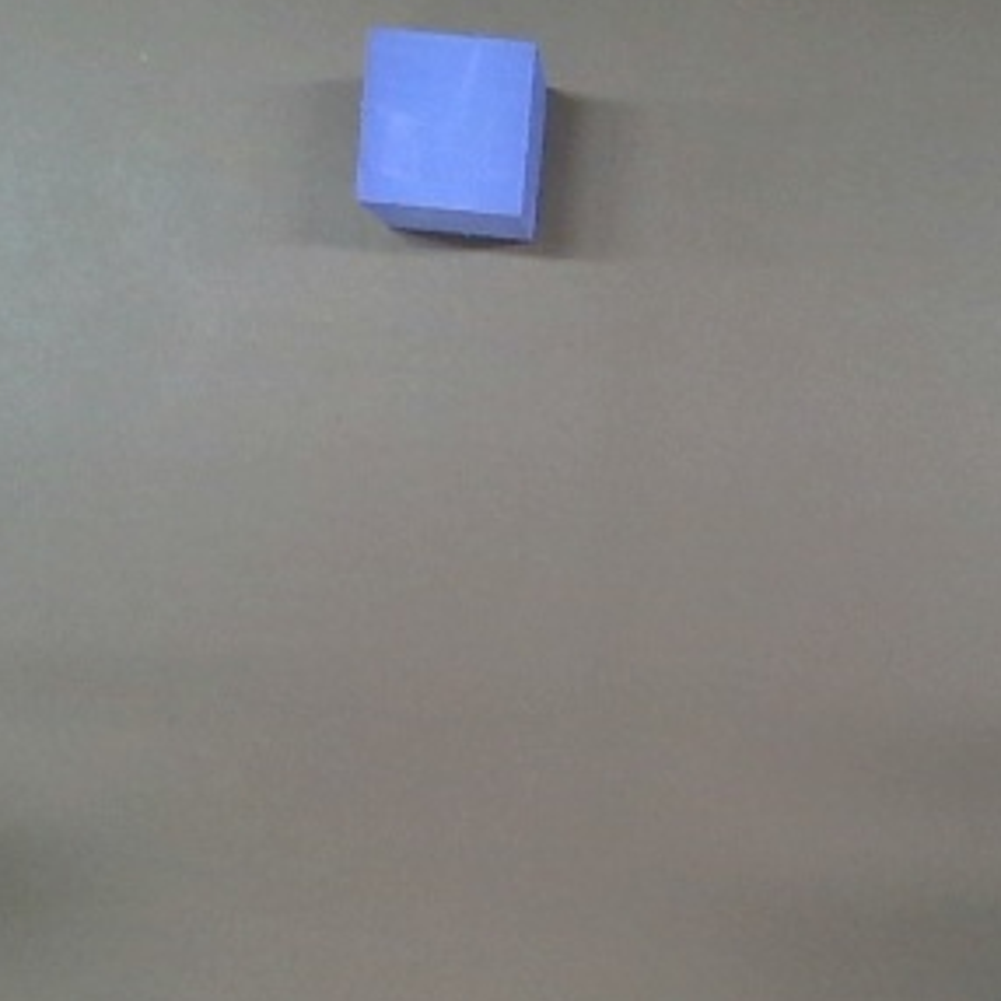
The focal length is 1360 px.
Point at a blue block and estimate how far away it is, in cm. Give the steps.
Position in the image: (453, 103)
Endpoints: (363, 128), (542, 141)
Size in the image = √((542 - 363)² + (141 - 128)²) = 179 px
True size ≈ 6.2 cm
Distance from the camera = focal length · true size / size in the image = 1360 · 6.2 / 179 = 47.1 cm
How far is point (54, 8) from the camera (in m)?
0.523
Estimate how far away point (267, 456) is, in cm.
54.5
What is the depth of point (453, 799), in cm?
56.3
